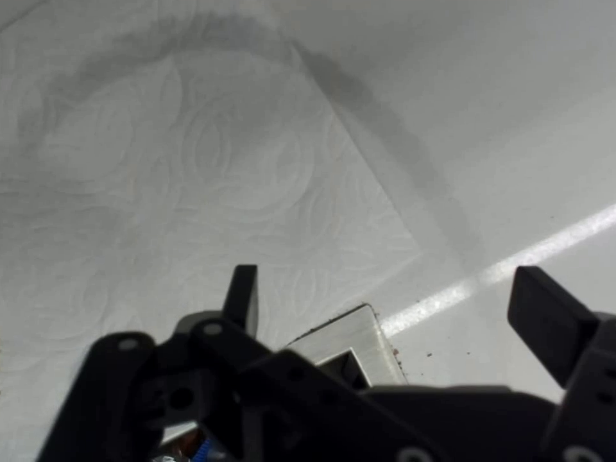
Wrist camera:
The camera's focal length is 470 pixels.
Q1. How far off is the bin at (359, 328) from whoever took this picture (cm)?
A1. around 23 centimeters

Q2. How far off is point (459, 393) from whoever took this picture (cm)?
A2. around 10 centimeters

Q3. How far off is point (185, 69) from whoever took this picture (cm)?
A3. around 20 centimeters

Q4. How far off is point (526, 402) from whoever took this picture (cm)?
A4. around 9 centimeters

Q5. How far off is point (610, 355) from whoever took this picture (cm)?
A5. around 10 centimeters

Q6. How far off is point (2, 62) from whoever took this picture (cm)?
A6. around 19 centimeters

